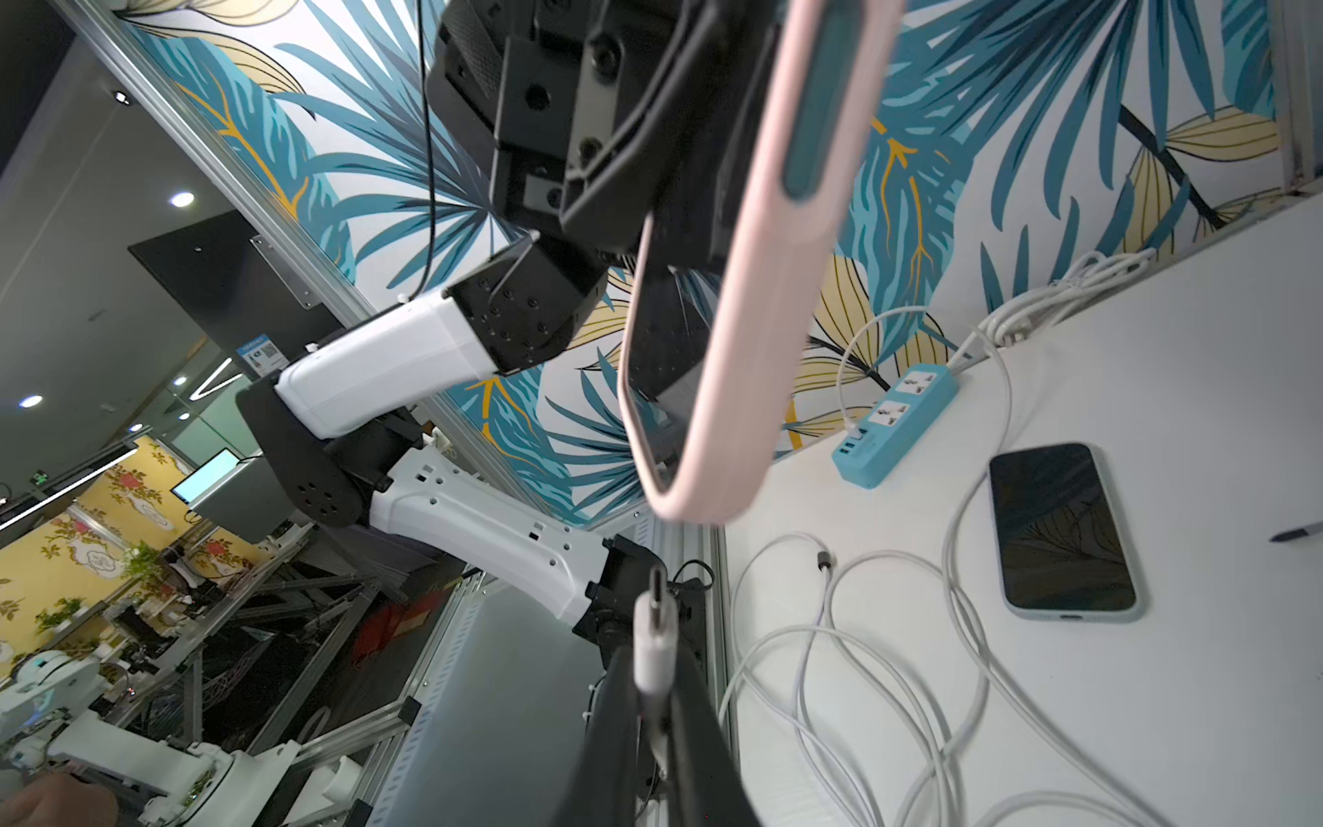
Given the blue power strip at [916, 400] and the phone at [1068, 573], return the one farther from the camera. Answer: the blue power strip
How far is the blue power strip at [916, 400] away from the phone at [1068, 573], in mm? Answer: 217 millimetres
